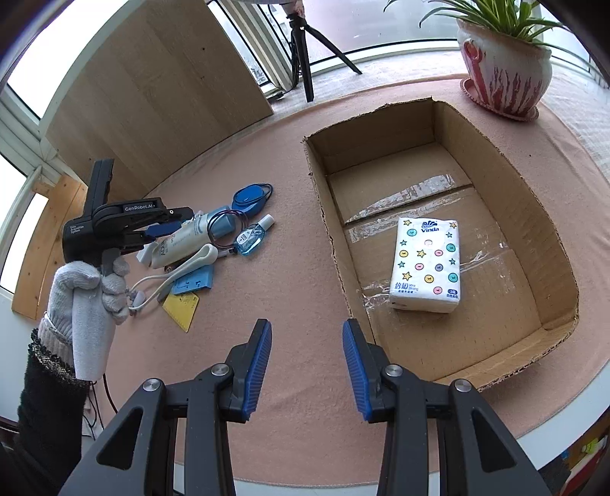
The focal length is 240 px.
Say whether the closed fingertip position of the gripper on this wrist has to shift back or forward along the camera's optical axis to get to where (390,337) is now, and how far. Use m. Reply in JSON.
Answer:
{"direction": "forward", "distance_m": 0.045}

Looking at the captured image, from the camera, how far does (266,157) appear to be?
0.335m

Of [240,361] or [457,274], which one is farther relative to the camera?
[457,274]

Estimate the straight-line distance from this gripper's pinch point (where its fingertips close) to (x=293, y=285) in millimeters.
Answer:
106

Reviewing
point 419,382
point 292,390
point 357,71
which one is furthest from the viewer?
point 357,71

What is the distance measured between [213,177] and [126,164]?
297 millimetres

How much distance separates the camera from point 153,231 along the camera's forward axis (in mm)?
272

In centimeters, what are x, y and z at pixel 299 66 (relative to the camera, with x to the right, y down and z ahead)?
(-1.4, -39.8, 35.0)

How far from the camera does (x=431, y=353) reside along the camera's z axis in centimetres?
15.7

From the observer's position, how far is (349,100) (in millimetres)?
329

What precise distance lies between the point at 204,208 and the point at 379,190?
0.884ft

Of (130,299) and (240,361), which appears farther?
(130,299)

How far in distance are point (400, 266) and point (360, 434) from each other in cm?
14.2

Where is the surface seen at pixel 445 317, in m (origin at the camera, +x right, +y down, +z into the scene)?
(0.112, 0.042, 0.163)

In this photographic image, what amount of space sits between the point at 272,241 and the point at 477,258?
0.214 meters

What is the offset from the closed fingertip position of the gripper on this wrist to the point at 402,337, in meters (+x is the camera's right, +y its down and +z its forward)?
(0.075, 0.021, 0.042)

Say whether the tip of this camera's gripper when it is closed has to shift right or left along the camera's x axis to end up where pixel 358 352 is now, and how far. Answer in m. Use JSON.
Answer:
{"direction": "right", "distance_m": 0.020}

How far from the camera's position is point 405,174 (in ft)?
0.745

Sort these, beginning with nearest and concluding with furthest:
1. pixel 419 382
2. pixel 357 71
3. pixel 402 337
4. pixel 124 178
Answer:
1. pixel 419 382
2. pixel 402 337
3. pixel 357 71
4. pixel 124 178

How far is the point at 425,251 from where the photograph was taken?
162mm

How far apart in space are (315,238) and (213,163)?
0.964 ft

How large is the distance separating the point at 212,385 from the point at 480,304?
0.195 metres

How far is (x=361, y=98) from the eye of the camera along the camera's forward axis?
0.320m

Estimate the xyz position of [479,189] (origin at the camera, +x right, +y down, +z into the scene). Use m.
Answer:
(0.176, -0.077, 0.183)

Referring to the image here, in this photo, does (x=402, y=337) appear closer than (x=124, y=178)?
Yes

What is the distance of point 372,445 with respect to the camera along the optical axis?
5.80 inches

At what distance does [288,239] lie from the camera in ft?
0.845
